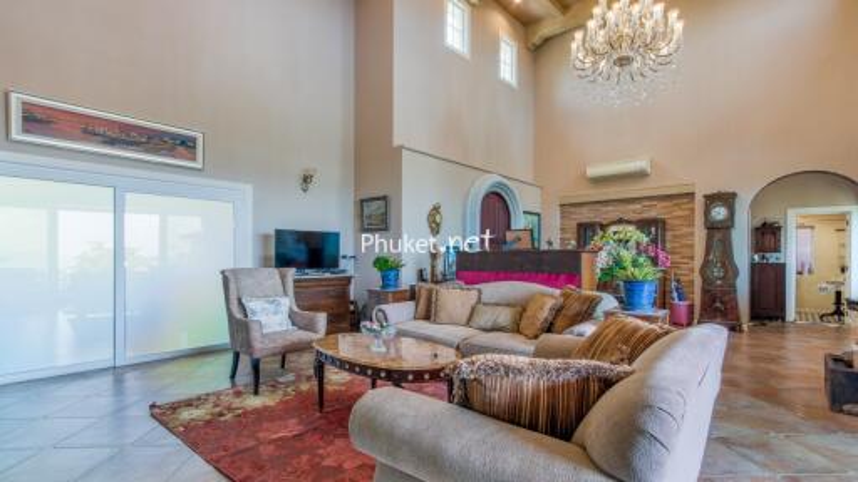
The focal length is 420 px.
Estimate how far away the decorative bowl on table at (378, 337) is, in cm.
315.6
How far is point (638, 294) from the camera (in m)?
2.820
